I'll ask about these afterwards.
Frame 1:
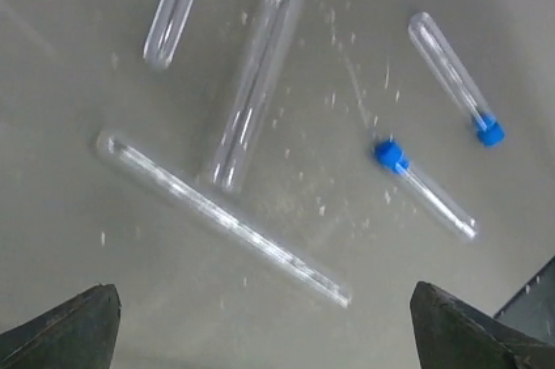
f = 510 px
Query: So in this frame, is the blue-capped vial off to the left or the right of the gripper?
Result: right
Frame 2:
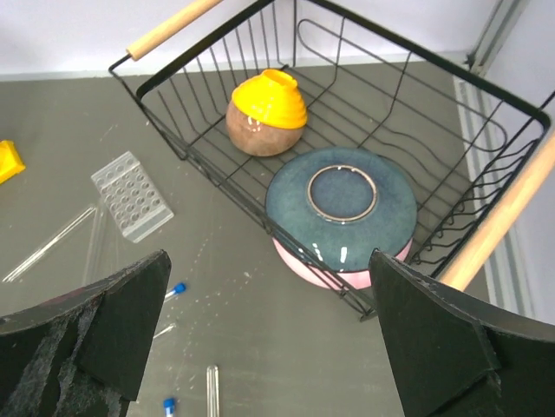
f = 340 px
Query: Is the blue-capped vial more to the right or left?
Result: left
